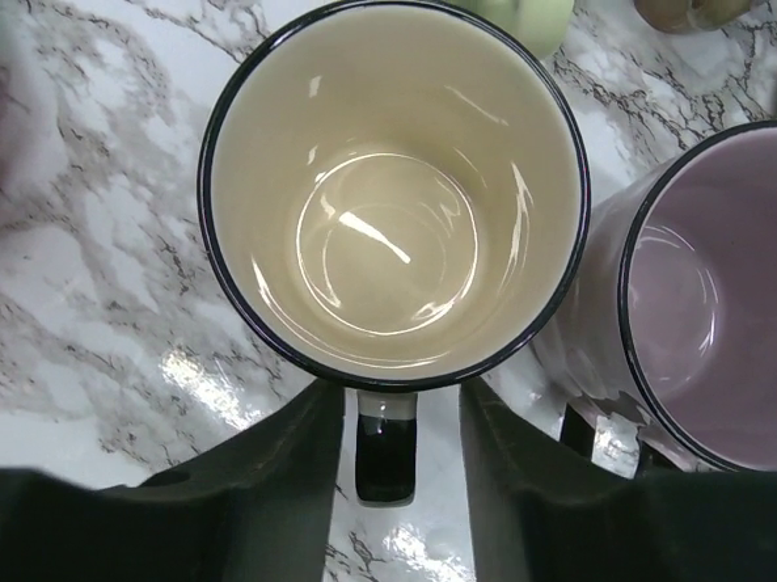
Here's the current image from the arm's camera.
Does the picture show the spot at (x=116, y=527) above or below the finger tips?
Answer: below
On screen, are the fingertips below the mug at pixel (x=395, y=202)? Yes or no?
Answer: yes
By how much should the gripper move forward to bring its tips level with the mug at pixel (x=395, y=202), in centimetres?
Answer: 5.1 cm
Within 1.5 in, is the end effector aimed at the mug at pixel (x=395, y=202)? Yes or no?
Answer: yes
